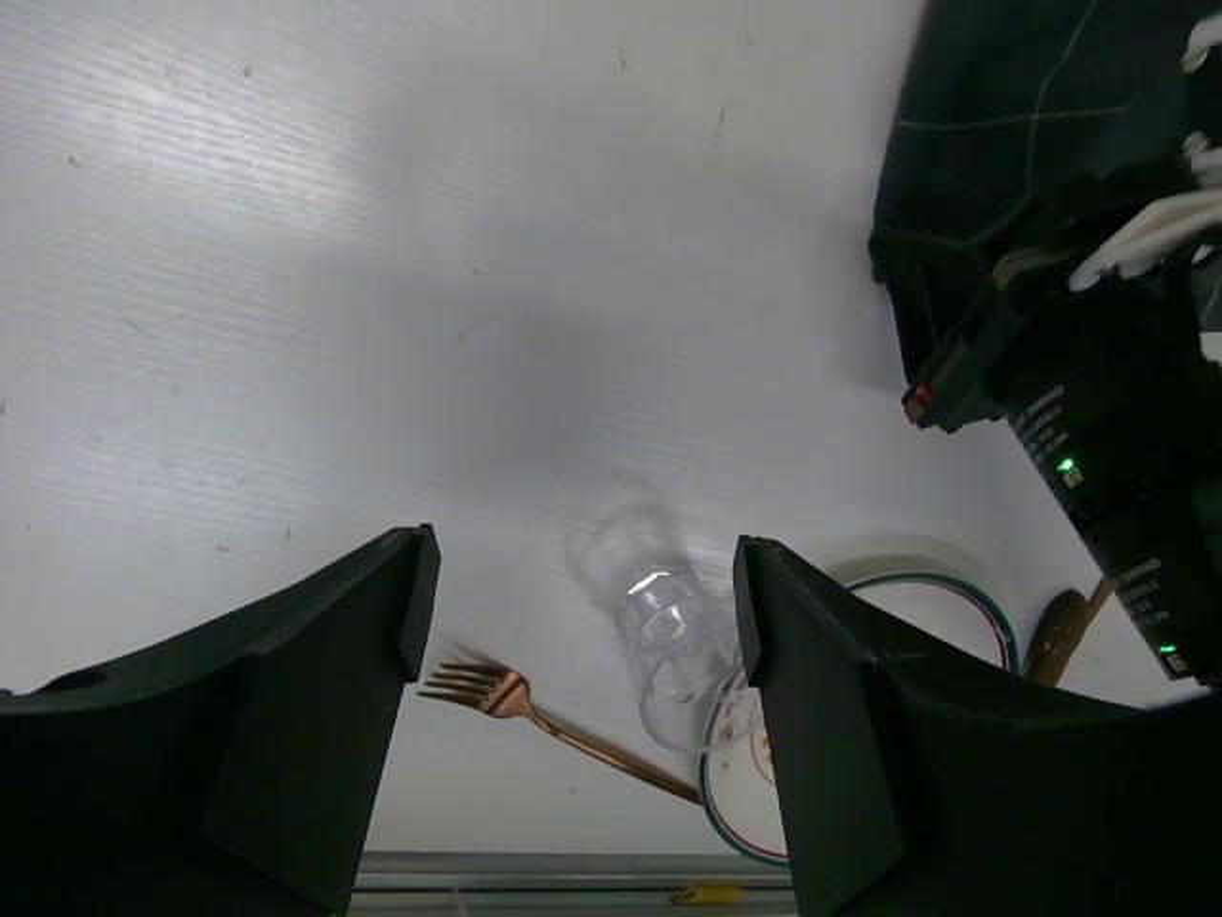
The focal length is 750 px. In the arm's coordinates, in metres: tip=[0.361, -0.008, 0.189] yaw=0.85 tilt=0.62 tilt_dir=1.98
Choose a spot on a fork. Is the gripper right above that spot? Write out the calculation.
Fork: pixel (512, 700)
Going straight down, the gripper lands at: (476, 373)
Error right in the image ≈ 0.009 m
Error up in the image ≈ -0.165 m
Image right, in the arm's axes = (cos(yaw), sin(yaw)) = (cos(0.85), sin(0.85)) = (0.660, 0.751)
Image up, in the arm's axes = (-sin(yaw), cos(yaw)) = (-0.751, 0.660)
Move = error right * image right + error up * image up = 0.009 * (0.660, 0.751) + (-0.165) * (-0.751, 0.660) = (0.130, -0.102) m
New position = tip + move = (0.361, -0.008) + (0.130, -0.102) = (0.491, -0.110) m
Distance to move = sqrt(0.130^2 + (-0.102)^2) = 0.165 m
Lined up (within 0.02 m)? 0.165 >= 0.02, so no
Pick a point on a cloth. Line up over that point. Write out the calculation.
Cloth: pixel (1032, 115)
Going straight down, the gripper lands at: (476, 373)
Error right in the image ≈ 0.236 m
Error up in the image ≈ 0.103 m
Image right, in the arm's axes = (cos(yaw), sin(yaw)) = (cos(0.85), sin(0.85)) = (0.660, 0.751)
Image up, in the arm's axes = (-sin(yaw), cos(yaw)) = (-0.751, 0.660)
Move = error right * image right + error up * image up = 0.236 * (0.660, 0.751) + 0.103 * (-0.751, 0.660) = (0.078, 0.245) m
New position = tip + move = (0.361, -0.008) + (0.078, 0.245) = (0.439, 0.237) m
Distance to move = sqrt(0.078^2 + 0.245^2) = 0.257 m
Lined up before the move (within 0.02 m)? 0.257 >= 0.02, so no
